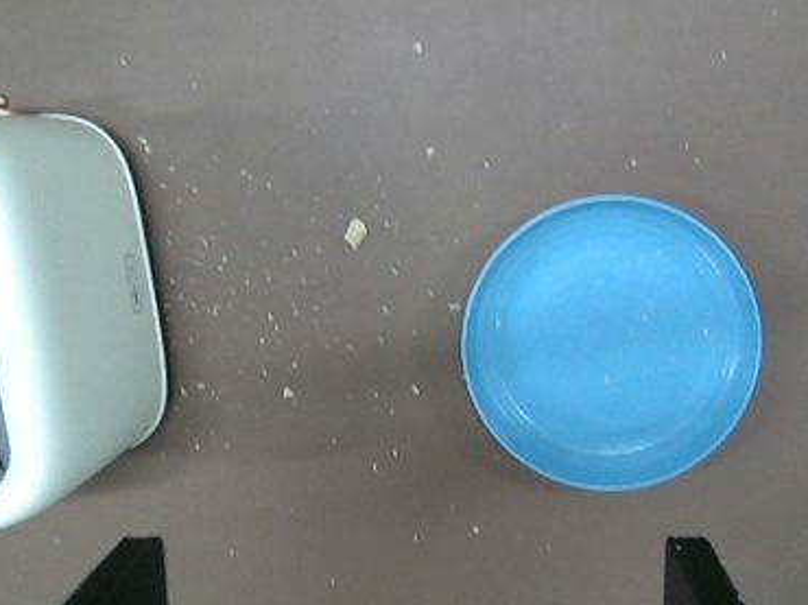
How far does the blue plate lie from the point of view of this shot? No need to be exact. About 0.58 m.
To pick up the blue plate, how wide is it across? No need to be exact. About 0.20 m.
